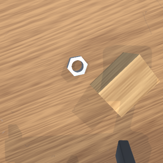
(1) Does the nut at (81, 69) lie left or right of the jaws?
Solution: right
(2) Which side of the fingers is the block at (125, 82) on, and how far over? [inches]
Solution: right by 2.2in
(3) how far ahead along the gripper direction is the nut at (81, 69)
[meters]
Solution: 0.048m
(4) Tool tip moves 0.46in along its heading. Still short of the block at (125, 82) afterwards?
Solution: yes
